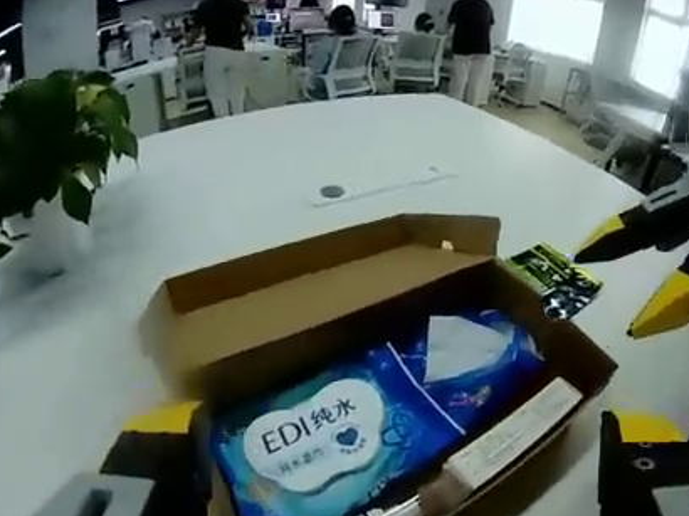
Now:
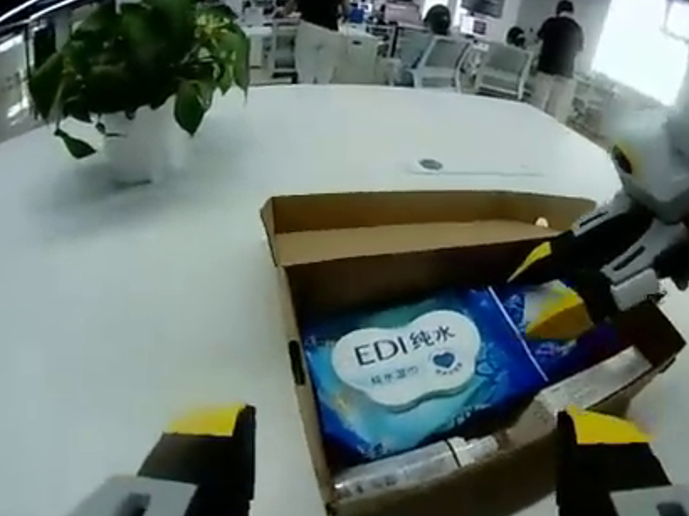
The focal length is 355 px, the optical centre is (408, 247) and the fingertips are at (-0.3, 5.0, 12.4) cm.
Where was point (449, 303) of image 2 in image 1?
[348, 370]
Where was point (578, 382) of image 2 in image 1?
[500, 432]
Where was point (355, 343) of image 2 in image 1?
[262, 430]
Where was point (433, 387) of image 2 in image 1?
[340, 468]
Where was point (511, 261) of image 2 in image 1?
[413, 305]
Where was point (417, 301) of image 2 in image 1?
[316, 374]
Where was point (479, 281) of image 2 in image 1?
[378, 338]
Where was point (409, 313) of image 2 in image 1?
[308, 389]
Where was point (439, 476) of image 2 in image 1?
out of view
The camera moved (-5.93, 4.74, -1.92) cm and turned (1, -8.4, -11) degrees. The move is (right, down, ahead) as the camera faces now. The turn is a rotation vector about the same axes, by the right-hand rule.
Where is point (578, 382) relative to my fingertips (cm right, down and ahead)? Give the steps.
In image 1: (500, 432)
Lens distortion: too large to triangulate
Estimated depth ≈ 21.4 cm
Right of the camera ≈ 11.9 cm
Down from the camera ≈ 9.4 cm
From the fingertips = (right, down, depth) − fingertips = (11.9, 9.4, 21.4) − (-0.3, 5.0, 12.4) = (12.2, 4.4, 9.0) cm
Between the fingers? no
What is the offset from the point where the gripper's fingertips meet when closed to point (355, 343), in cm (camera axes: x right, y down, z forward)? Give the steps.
In image 1: (262, 430)
Lens distortion: too large to triangulate
Estimated depth ≈ 25.0 cm
Right of the camera ≈ -3.8 cm
Down from the camera ≈ 7.0 cm
From the fingertips = (right, down, depth) − fingertips = (-3.8, 7.0, 25.0) − (-0.3, 5.0, 12.4) = (-3.5, 2.0, 12.6) cm
Between the fingers? no
